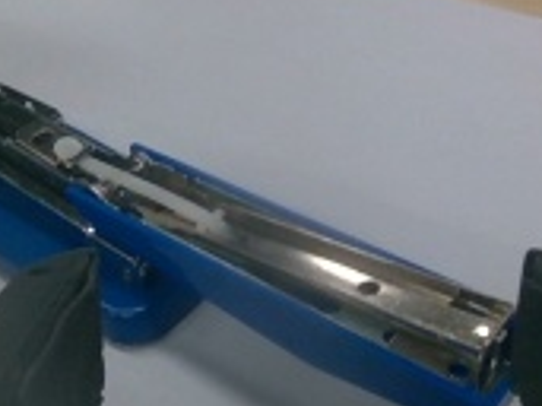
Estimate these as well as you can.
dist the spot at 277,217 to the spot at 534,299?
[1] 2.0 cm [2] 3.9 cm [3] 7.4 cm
[3]
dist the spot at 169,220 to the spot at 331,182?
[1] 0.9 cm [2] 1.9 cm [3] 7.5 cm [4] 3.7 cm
[3]
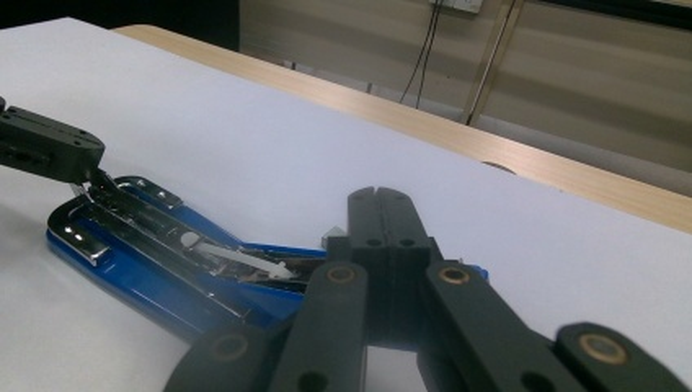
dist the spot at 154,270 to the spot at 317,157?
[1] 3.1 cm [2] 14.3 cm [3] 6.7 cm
[2]
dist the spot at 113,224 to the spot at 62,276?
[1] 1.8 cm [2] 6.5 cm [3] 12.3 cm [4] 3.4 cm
[4]
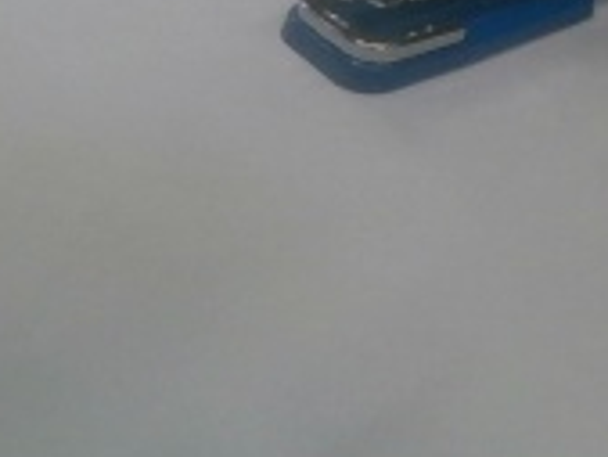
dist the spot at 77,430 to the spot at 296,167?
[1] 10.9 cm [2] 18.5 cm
[1]
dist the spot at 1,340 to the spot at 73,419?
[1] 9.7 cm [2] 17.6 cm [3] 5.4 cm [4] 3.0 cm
[4]
